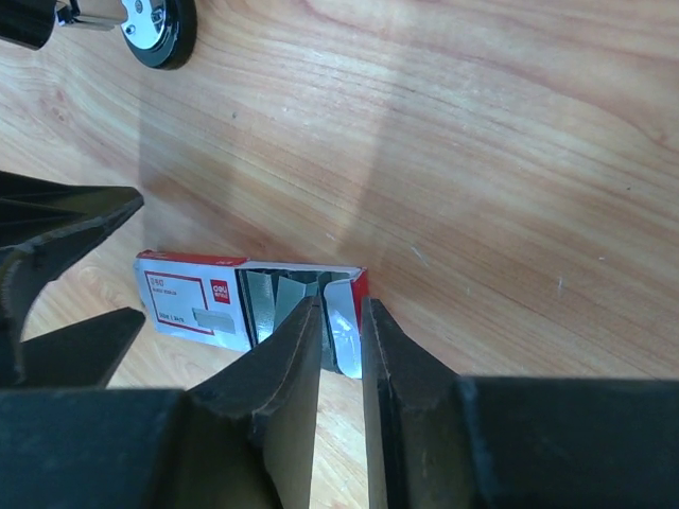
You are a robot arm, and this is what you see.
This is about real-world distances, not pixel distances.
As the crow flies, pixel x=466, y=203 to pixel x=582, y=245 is 32 mm.
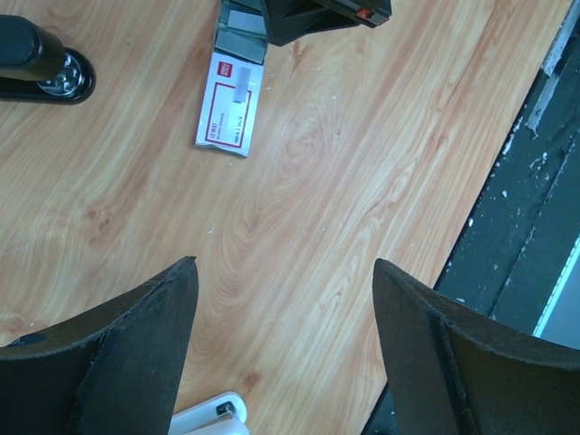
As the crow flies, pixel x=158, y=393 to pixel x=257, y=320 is 214 mm.
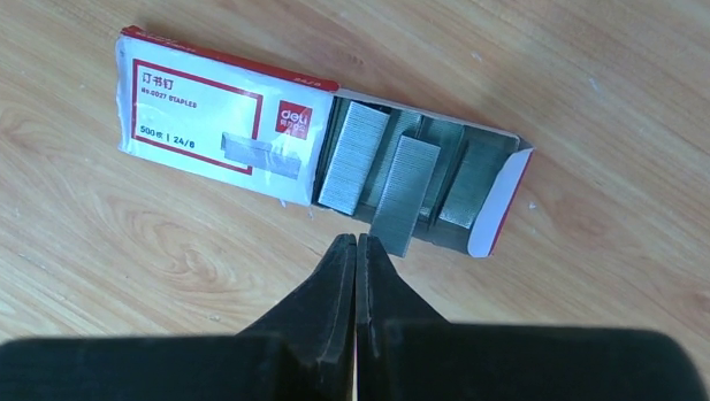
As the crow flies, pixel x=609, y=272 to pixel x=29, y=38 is 208 mm.
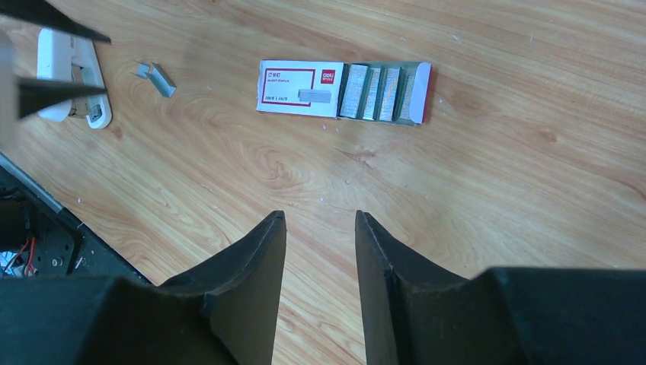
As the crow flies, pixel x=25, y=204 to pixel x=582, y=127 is 538 mm.
